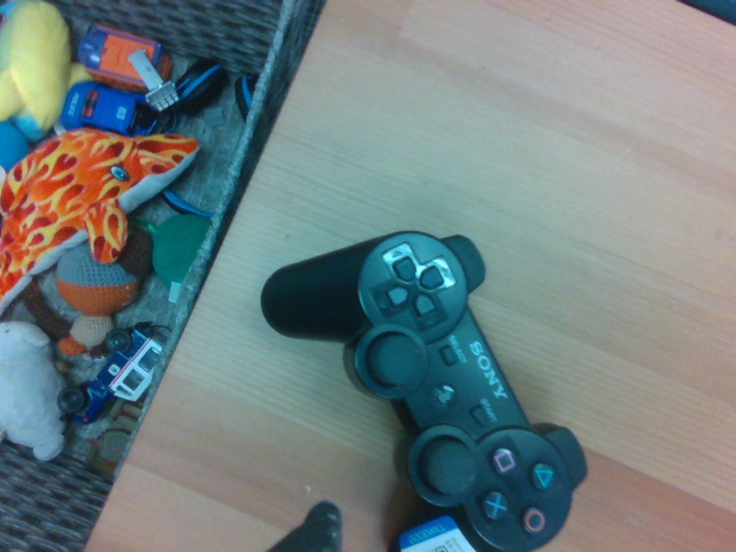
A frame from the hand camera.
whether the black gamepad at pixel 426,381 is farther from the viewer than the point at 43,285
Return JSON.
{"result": false}
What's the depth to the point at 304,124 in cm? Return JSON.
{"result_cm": 32.6}
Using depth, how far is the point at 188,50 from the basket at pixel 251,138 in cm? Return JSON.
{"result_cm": 36.0}
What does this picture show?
A black Sony game controller lies on a light wooden surface beside a grey woven basket of plush toys and toy vehicles.
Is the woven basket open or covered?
Open
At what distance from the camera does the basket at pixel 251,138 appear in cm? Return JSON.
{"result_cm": 44.2}
